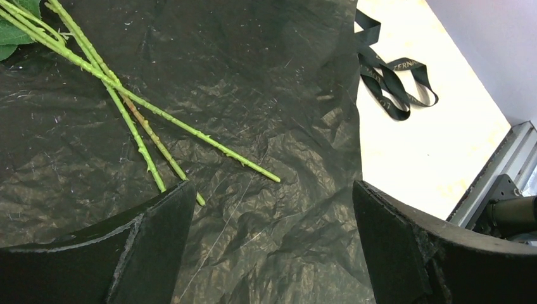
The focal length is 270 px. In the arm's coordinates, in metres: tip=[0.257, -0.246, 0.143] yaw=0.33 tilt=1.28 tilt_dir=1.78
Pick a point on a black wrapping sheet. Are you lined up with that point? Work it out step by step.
Black wrapping sheet: at (243, 64)
Spot straight below the gripper: (221, 219)
Error right in the picture ≈ 0.008 m
Error up in the picture ≈ 0.176 m
Picture right, in the arm's axes = (cos(yaw), sin(yaw)) = (cos(0.33), sin(0.33)) = (0.946, 0.324)
Picture up, in the arm's axes = (-sin(yaw), cos(yaw)) = (-0.324, 0.946)
Move = error right × picture right + error up × picture up = 0.008 × (0.946, 0.324) + 0.176 × (-0.324, 0.946) = (-0.049, 0.169) m
Target = tip + move = (0.257, -0.246) + (-0.049, 0.169) = (0.208, -0.077) m
Distance to move = √((-0.049)² + 0.169²) = 0.176 m
Lined up (within 0.02 m)? 0.176 ≥ 0.02, so no
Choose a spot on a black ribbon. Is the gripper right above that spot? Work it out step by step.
Black ribbon: at (385, 82)
Spot straight below the gripper: (221, 219)
Error right in the picture ≈ 0.230 m
Error up in the picture ≈ 0.217 m
Picture right, in the arm's axes = (cos(yaw), sin(yaw)) = (cos(0.33), sin(0.33)) = (0.946, 0.324)
Picture up, in the arm's axes = (-sin(yaw), cos(yaw)) = (-0.324, 0.946)
Move = error right × picture right + error up × picture up = 0.230 × (0.946, 0.324) + 0.217 × (-0.324, 0.946) = (0.147, 0.280) m
Target = tip + move = (0.257, -0.246) + (0.147, 0.280) = (0.404, 0.034) m
Distance to move = √(0.147² + 0.280²) = 0.316 m
Lined up (within 0.02 m)? 0.316 ≥ 0.02, so no
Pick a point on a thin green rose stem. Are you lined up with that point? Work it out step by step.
Thin green rose stem: at (47, 42)
Spot straight below the gripper: (221, 219)
Error right in the picture ≈ -0.160 m
Error up in the picture ≈ 0.125 m
Picture right, in the arm's axes = (cos(yaw), sin(yaw)) = (cos(0.33), sin(0.33)) = (0.946, 0.324)
Picture up, in the arm's axes = (-sin(yaw), cos(yaw)) = (-0.324, 0.946)
Move = error right × picture right + error up × picture up = -0.160 × (0.946, 0.324) + 0.125 × (-0.324, 0.946) = (-0.192, 0.066) m
Target = tip + move = (0.257, -0.246) + (-0.192, 0.066) = (0.065, -0.180) m
Distance to move = √((-0.192)² + 0.066²) = 0.203 m
Lined up (within 0.02 m)? 0.203 ≥ 0.02, so no
